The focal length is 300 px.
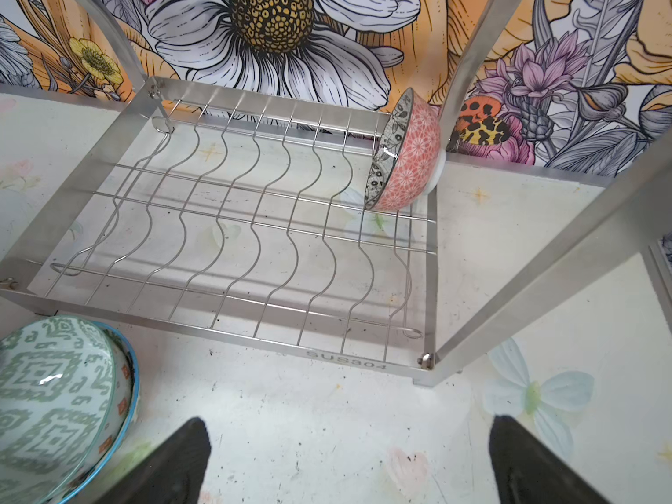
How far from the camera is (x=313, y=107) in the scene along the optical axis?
1.288 ft

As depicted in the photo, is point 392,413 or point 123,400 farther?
point 392,413

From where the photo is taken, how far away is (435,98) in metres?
0.405

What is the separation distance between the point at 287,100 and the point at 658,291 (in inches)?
19.93

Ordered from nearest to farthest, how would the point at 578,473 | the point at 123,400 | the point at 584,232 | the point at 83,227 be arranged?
the point at 584,232 < the point at 123,400 < the point at 578,473 < the point at 83,227

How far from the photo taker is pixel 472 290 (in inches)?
12.82

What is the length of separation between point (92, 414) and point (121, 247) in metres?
0.175

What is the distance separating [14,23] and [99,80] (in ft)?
0.319

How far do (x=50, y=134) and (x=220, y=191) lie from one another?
0.880 feet

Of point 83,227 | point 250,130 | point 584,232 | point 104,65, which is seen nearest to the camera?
point 584,232

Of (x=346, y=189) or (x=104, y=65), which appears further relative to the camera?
(x=104, y=65)

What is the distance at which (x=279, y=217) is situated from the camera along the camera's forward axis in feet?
1.220

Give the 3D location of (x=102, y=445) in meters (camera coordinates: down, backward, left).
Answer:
(0.120, -0.198, 0.155)

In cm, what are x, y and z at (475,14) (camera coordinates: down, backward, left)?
(-24.2, -32.6, -15.3)

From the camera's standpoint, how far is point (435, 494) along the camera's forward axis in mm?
233

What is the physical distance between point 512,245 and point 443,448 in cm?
23.7

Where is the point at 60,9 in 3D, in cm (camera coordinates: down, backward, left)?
(-29.3, -41.2, 35.3)

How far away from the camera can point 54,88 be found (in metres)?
0.516

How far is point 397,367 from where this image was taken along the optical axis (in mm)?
222

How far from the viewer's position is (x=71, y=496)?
19.5cm

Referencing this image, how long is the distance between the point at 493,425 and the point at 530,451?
20 mm

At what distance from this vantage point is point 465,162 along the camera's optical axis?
1.424 feet

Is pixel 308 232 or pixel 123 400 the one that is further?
pixel 308 232
